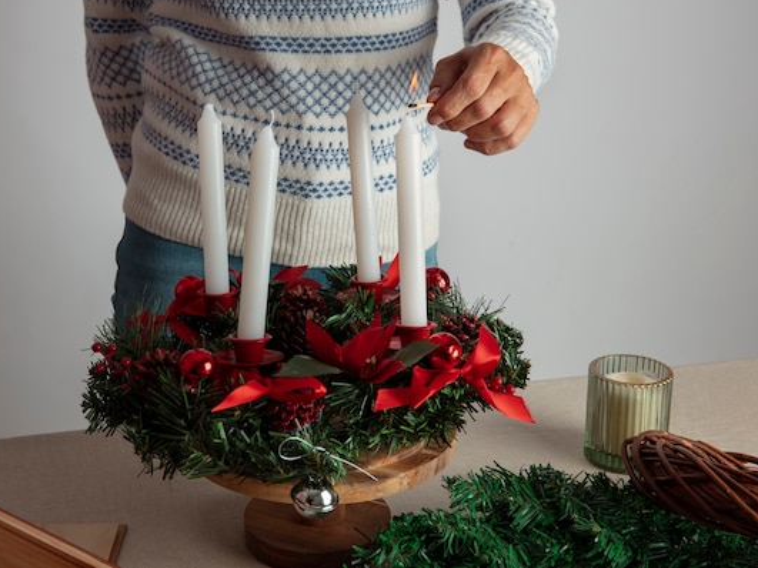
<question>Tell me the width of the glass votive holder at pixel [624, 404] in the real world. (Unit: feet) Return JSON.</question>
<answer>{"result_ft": 0.3}</answer>
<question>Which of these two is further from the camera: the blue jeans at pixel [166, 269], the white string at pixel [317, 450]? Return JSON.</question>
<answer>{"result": "blue jeans"}</answer>
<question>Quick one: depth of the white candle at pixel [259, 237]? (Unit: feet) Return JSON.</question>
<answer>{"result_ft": 4.9}</answer>
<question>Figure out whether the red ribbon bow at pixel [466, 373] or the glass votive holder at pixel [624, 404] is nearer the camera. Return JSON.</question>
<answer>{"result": "red ribbon bow"}</answer>
